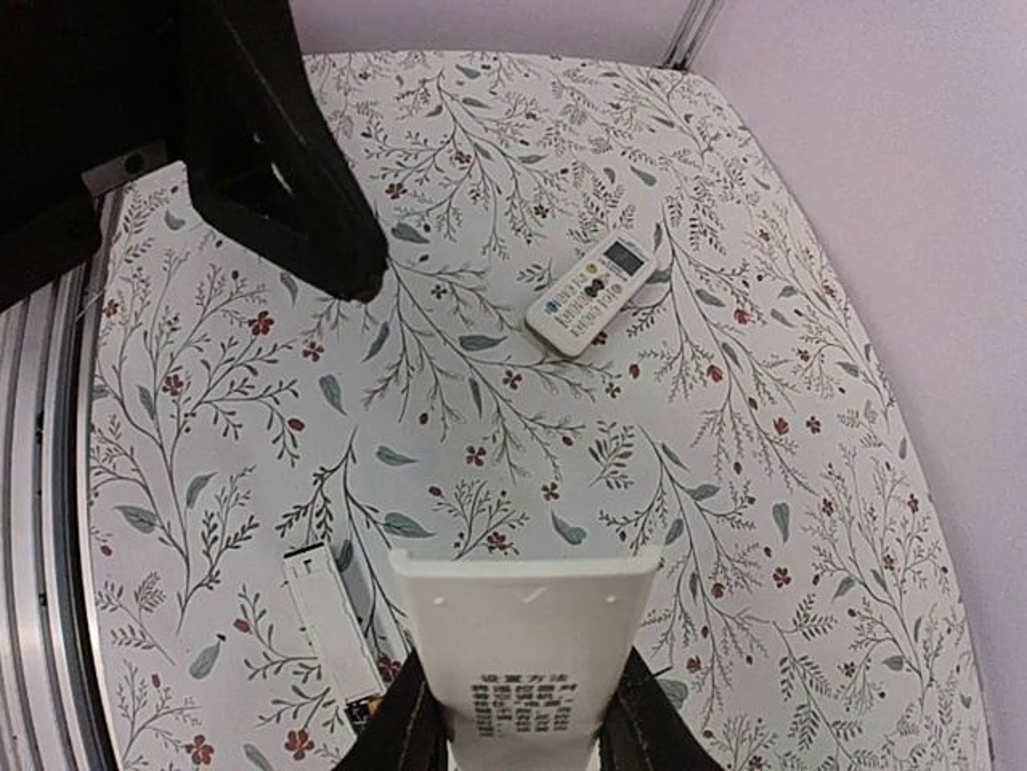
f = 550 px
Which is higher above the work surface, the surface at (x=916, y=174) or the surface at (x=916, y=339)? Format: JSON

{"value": "surface at (x=916, y=174)"}

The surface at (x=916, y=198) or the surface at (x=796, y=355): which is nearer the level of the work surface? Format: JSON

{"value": "surface at (x=796, y=355)"}

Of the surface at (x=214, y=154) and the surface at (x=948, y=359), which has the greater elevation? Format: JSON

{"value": "surface at (x=214, y=154)"}

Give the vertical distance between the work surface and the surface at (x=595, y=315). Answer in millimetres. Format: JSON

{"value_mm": 24}

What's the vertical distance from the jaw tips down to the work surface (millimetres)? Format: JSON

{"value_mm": 234}

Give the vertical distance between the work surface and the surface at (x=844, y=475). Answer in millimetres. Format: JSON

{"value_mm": 0}

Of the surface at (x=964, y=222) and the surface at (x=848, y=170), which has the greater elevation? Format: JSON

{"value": "surface at (x=964, y=222)"}

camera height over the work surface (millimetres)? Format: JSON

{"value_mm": 338}

